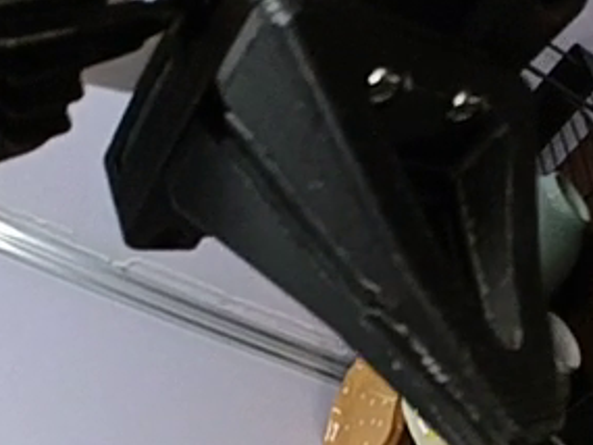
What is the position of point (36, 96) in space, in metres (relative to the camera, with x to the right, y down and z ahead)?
(-0.040, -0.020, 0.101)

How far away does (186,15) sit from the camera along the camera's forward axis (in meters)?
0.133

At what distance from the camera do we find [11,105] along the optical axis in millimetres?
99

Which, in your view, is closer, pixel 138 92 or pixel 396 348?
pixel 396 348

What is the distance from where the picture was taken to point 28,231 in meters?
0.886

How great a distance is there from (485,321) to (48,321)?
82.5 cm

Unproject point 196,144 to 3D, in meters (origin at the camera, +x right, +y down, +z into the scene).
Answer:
(-0.018, -0.014, 0.126)

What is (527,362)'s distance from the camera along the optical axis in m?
0.106

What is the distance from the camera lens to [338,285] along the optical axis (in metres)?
0.109

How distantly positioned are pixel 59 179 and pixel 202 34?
2.525ft

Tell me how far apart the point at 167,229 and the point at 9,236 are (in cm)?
80.9

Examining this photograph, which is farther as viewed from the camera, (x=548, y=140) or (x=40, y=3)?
(x=548, y=140)

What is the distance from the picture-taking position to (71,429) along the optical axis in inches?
29.75

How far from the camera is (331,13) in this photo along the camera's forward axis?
0.114 meters

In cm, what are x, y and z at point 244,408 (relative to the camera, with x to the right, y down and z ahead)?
(-7.0, 23.7, 87.8)

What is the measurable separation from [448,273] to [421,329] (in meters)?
0.010

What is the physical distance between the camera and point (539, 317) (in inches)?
4.52

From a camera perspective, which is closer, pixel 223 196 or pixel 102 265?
pixel 223 196

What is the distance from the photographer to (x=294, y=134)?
0.110 m

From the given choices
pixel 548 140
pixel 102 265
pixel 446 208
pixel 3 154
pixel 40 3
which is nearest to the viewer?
pixel 40 3

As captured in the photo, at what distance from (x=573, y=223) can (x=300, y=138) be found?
0.466 m

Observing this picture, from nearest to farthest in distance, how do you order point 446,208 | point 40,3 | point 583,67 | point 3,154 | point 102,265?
point 40,3, point 3,154, point 446,208, point 583,67, point 102,265

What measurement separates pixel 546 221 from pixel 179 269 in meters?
0.527
